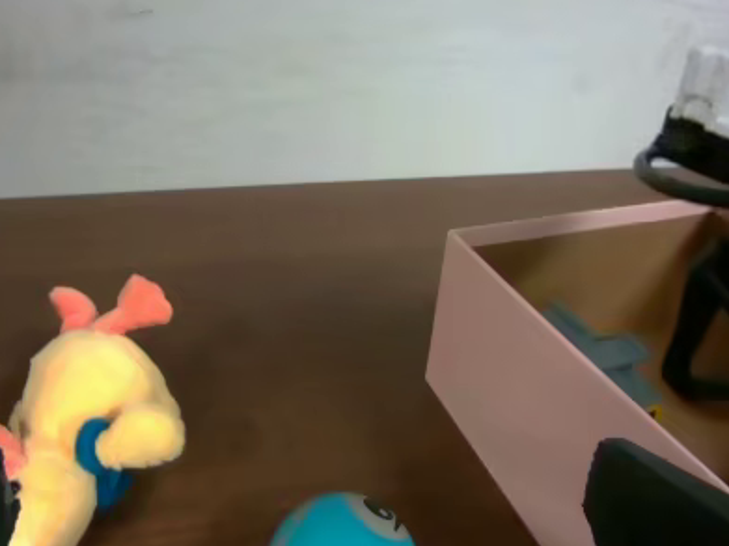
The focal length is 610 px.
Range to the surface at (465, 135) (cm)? It's about 65.5 cm away.
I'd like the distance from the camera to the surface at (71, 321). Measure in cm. Around 31.3 cm.
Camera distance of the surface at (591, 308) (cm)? Depth: 38.4 cm.
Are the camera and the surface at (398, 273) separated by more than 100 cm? no
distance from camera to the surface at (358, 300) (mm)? That's 449 mm.
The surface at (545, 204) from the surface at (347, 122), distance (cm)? 21.5 cm
